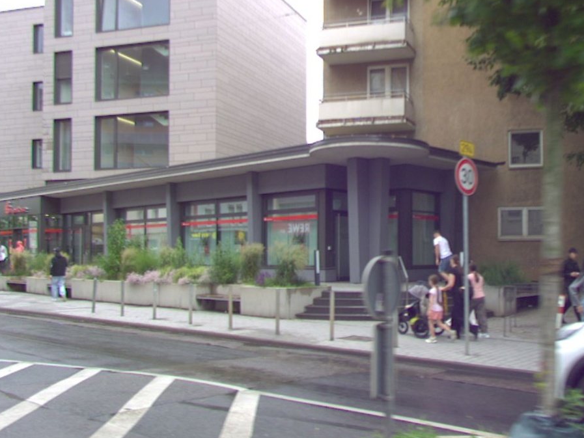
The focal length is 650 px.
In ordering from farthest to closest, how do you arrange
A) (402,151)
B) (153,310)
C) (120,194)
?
(120,194) > (153,310) > (402,151)

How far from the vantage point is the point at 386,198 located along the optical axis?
2001cm

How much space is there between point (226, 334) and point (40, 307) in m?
10.6

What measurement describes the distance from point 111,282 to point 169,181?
517cm

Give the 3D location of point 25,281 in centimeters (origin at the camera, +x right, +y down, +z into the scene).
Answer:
(-1044, 244, 2725)

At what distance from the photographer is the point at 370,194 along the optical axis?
20.1 meters

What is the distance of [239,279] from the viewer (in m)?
19.1

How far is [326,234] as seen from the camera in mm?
21520

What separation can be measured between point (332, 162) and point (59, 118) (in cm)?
2083

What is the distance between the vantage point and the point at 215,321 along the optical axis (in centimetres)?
1665

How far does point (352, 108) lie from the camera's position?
78.5 ft

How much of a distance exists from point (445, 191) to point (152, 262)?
10191mm

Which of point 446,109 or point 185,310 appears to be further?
point 446,109

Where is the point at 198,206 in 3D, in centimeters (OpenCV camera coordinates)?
(-365, -46, 2675)

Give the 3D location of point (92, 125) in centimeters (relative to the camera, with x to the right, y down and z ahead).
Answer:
(-1022, -467, 3544)

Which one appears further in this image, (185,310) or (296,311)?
(185,310)

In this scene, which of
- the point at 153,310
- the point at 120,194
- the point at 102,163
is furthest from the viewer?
the point at 102,163

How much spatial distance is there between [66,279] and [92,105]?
14692 mm

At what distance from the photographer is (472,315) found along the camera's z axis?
38.3 feet

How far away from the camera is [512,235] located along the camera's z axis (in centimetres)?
2269

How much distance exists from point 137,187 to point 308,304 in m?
14.3

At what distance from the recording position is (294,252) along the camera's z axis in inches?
675

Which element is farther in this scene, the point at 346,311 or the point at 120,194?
the point at 120,194
